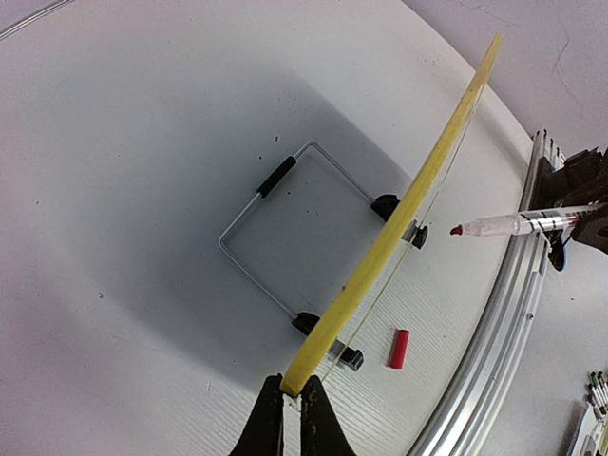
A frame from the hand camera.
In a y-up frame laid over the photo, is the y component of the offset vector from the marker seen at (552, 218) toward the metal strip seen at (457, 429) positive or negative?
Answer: Negative
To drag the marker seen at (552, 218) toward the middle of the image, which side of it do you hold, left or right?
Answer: Left
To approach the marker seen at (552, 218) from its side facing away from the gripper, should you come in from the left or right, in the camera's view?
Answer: Right
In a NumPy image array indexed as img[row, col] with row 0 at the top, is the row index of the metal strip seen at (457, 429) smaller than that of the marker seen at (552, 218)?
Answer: No
